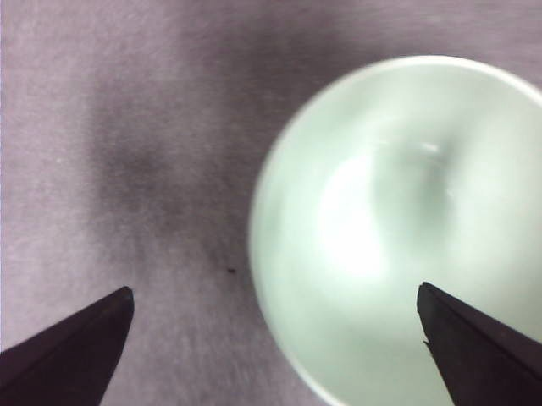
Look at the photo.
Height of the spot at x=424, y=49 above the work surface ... 0 mm
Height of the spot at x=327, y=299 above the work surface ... 17 mm
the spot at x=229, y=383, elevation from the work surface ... 0 mm
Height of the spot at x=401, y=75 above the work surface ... 51 mm
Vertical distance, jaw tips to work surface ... 73 mm
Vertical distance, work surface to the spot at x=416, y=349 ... 23 mm
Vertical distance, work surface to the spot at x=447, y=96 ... 39 mm
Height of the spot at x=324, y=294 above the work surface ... 16 mm
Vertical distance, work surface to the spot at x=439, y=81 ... 46 mm
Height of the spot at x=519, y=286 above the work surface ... 27 mm
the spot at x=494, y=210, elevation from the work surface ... 17 mm
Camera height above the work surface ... 198 mm
